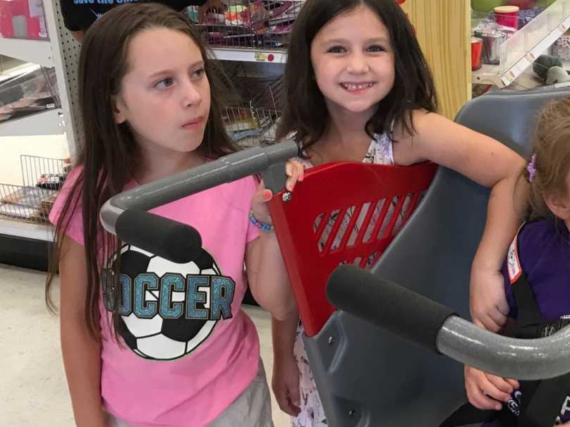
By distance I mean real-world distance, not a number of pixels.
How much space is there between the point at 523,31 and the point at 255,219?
2223mm

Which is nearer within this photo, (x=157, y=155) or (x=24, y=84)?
(x=157, y=155)

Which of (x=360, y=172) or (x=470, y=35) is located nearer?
(x=360, y=172)

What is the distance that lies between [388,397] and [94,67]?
77 centimetres

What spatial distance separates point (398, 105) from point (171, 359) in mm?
609

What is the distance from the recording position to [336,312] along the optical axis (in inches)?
58.2

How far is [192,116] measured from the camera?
1498 millimetres

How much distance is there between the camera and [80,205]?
1.55 metres

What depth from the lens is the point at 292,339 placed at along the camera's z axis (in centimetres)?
178

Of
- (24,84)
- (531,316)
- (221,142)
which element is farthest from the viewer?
(24,84)

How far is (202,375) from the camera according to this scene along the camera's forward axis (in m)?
1.60

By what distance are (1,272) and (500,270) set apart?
9.32 feet

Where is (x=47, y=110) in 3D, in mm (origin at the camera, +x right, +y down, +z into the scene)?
(-983, -430, 3784)

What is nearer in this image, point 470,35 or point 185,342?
point 185,342

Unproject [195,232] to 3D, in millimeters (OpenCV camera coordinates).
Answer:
(-95, 20, 967)

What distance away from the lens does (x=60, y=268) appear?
159 centimetres

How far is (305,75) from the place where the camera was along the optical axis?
1.65 meters

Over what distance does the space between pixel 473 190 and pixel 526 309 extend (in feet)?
0.96

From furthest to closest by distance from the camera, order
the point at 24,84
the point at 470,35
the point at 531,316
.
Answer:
the point at 24,84
the point at 470,35
the point at 531,316

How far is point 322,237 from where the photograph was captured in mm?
1466

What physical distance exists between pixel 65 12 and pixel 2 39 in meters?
0.67

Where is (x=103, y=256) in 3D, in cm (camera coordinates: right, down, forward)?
(-31, 7, 155)

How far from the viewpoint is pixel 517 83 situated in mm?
4148
